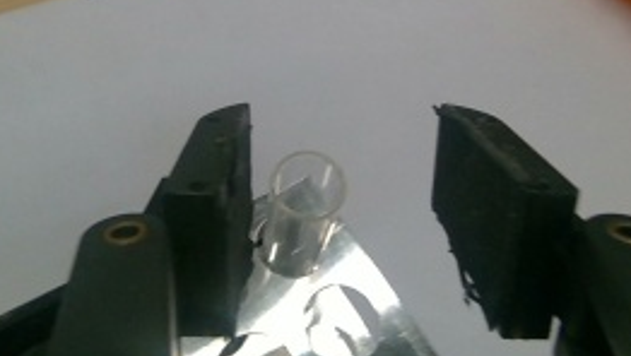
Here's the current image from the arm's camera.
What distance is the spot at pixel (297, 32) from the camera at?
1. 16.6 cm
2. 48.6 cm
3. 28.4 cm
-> 3. 28.4 cm
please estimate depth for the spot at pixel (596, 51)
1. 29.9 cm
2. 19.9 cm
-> 1. 29.9 cm
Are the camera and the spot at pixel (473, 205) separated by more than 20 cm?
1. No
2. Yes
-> 1. No
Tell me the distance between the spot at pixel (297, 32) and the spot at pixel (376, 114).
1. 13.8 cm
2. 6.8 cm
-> 2. 6.8 cm
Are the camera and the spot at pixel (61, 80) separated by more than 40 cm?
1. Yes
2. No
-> 2. No
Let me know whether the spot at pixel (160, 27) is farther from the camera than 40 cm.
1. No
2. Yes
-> 1. No
